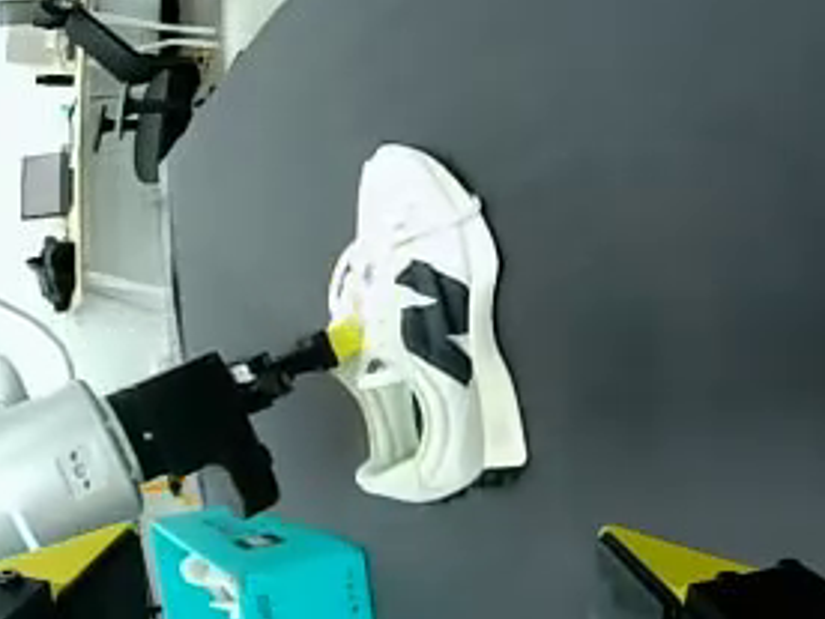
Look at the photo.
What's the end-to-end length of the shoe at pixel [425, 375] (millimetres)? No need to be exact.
278 mm, roughly.

